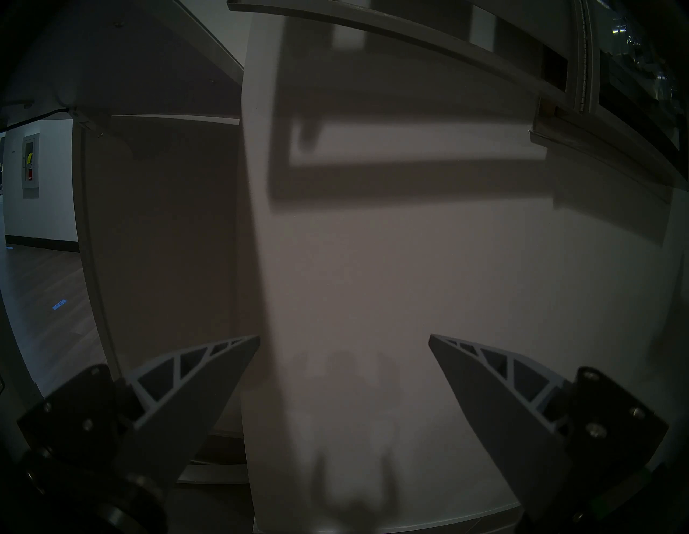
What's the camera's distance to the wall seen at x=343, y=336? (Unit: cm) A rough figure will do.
27 cm.
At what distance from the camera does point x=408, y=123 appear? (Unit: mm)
225 mm.
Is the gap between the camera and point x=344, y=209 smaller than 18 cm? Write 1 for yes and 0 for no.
0
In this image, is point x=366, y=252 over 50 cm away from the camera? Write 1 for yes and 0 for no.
0
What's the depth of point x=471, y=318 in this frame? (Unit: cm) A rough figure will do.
28 cm.
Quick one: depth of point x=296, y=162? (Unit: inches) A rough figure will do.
9 in.
